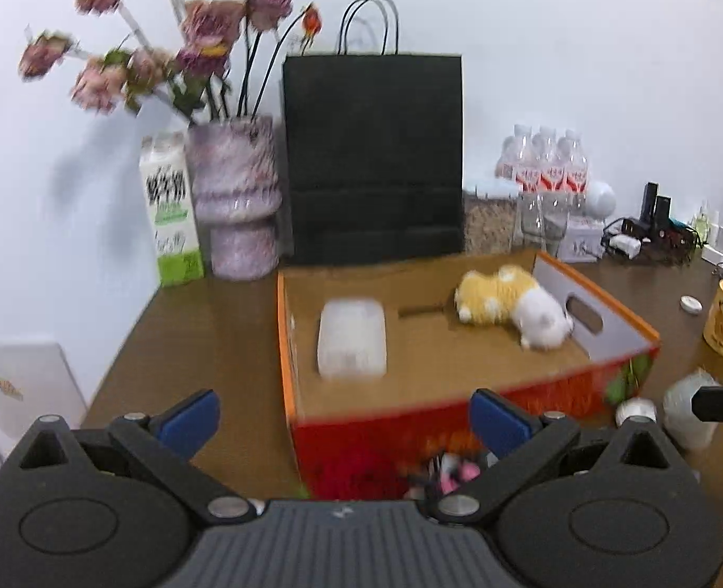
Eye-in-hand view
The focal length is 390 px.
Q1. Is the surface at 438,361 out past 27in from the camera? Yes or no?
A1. no

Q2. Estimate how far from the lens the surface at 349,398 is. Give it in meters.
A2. 0.347m

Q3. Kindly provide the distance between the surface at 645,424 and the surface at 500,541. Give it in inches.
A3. 2.4in

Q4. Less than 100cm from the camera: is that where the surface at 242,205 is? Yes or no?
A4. yes

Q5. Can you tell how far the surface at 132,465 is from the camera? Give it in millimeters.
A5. 71mm

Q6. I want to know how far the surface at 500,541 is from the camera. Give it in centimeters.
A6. 5.0cm

